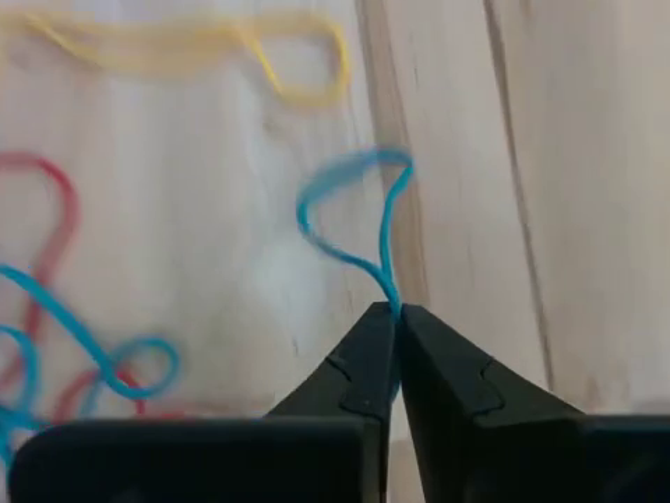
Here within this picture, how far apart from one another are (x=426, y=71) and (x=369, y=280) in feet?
0.240

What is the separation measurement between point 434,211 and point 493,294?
3.3cm

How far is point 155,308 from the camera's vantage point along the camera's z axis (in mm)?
154

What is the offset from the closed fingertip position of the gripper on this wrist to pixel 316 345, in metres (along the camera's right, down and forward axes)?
(-0.023, 0.013, 0.041)

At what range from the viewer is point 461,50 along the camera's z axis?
0.498ft

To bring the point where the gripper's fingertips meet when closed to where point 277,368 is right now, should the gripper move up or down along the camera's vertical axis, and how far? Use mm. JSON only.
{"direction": "down", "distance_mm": 20}

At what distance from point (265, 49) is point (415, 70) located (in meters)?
0.051

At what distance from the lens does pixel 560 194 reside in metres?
0.147

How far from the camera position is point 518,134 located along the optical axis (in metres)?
0.149

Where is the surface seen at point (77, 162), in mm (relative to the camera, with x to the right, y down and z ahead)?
(-87, -30, 158)

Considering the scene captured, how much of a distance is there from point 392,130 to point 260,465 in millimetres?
132

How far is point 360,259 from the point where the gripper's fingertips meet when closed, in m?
0.045

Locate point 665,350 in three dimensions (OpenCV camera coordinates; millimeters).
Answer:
(108, 32, 142)

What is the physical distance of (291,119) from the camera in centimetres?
15.4

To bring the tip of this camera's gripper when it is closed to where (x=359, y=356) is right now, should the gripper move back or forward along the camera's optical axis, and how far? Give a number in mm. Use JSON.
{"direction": "back", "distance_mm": 32}

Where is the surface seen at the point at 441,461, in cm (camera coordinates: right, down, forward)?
(1.8, 3.4, 7.3)

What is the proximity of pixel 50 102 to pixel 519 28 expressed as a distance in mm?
163

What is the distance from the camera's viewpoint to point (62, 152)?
15.8 cm

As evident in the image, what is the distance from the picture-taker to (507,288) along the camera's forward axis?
0.147 m

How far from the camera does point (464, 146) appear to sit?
0.492ft

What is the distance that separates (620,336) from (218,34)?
169mm

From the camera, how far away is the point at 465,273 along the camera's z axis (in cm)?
14.8
